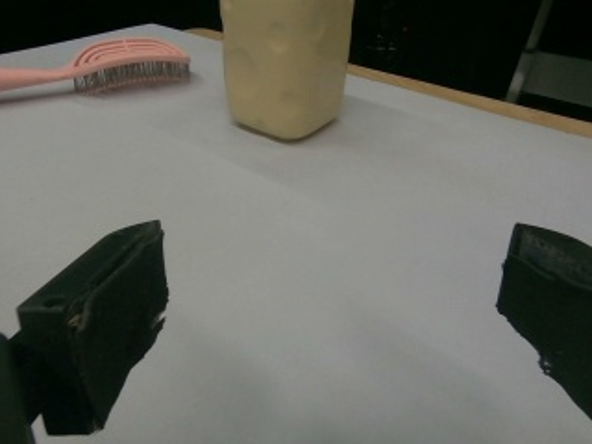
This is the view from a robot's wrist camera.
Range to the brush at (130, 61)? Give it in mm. The camera is 398 mm from the brush at (130, 61).
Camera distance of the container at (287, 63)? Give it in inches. Somewhere near 11.2 in.
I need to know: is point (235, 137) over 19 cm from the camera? Yep.
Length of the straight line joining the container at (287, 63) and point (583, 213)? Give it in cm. Best guess: 22.2 cm.
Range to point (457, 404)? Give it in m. Depth: 0.160 m.
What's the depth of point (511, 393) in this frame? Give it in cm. Somewhere near 16.4 cm.
